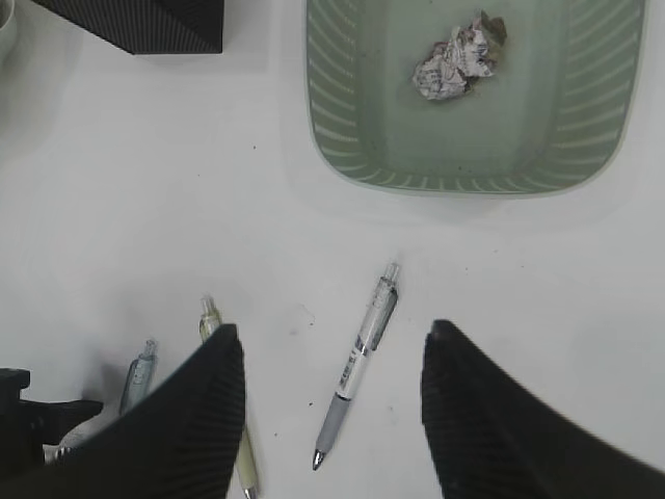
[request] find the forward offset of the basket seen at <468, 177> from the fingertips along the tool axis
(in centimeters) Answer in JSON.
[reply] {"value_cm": 20.5}
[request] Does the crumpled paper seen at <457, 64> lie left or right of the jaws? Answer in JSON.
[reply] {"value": "right"}
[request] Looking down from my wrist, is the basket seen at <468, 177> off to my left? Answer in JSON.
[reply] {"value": false}
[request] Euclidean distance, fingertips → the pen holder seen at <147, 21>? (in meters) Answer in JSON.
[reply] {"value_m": 0.250}
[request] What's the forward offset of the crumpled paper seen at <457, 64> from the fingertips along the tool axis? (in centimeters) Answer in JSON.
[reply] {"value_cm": 22.0}
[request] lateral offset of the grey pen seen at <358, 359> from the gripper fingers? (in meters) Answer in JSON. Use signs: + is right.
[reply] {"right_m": 0.022}
